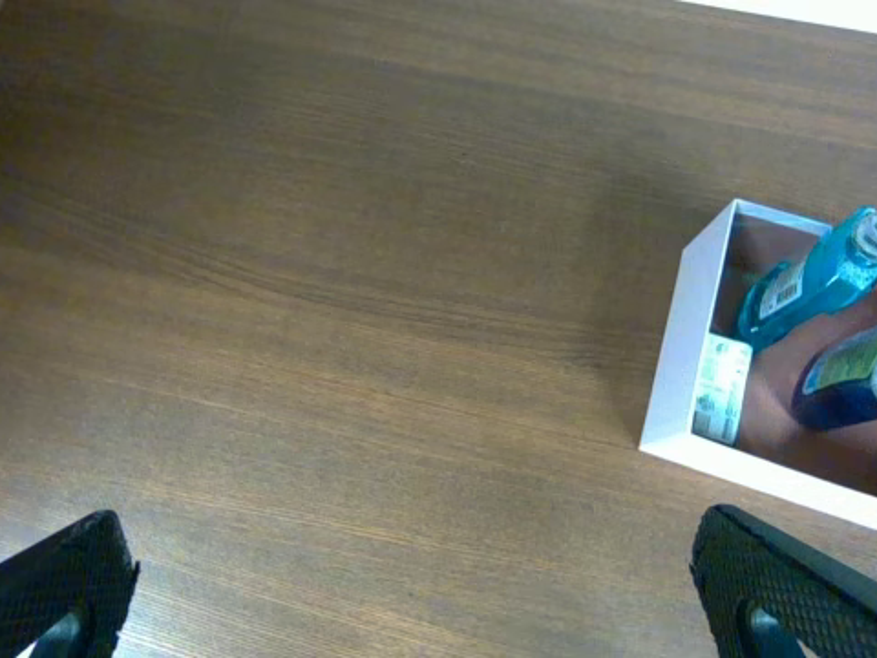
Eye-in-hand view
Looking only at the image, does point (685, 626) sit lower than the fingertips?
Yes.
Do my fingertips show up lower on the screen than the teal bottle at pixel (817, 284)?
Yes.
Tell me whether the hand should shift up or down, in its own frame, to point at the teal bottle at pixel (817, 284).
Down.
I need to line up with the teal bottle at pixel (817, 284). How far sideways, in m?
0.272 m to the right.
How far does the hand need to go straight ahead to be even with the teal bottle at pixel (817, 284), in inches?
12.1 in.
